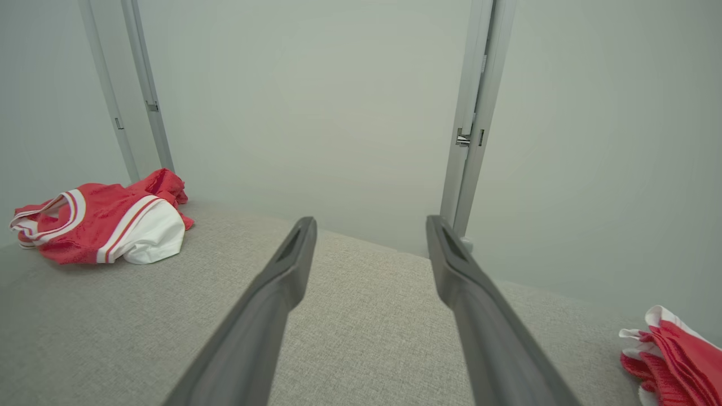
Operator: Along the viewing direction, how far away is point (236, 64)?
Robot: 28.5 inches.
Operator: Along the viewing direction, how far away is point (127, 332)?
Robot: 9.5 inches.
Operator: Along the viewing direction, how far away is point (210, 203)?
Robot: 20.4 inches.
